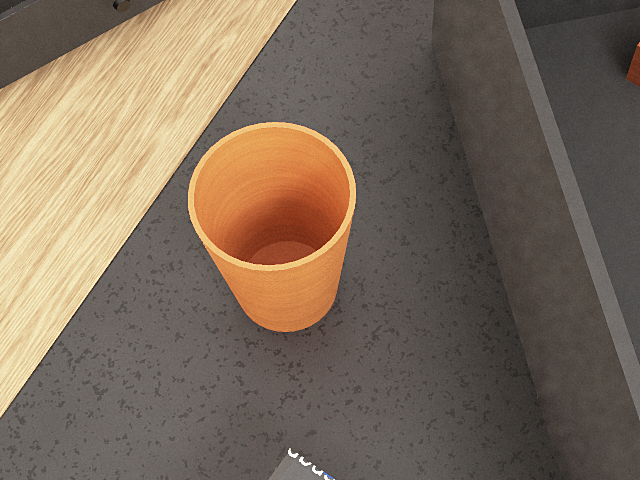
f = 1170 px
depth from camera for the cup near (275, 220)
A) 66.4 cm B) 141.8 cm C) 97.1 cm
A

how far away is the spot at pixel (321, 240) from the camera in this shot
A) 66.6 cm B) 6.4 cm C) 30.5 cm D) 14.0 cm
A

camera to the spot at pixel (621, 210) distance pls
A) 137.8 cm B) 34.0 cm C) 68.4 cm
C

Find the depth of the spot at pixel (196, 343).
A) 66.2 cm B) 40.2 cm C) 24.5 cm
A

